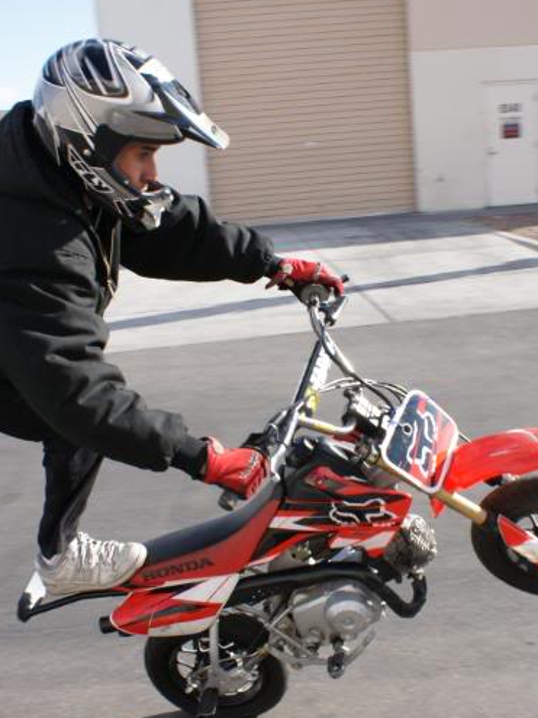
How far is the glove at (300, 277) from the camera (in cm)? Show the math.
Endpoints: (268, 281), (344, 288)
Real size ≈ 18.2 cm
Apparent size = sqrt((344 - 268)^2 + (288 - 281)^2) = 76 px
Focal length ≈ 870 px
Depth = focal length * real size / apparent size = 870 * 18.2 / 76 = 208.3 cm
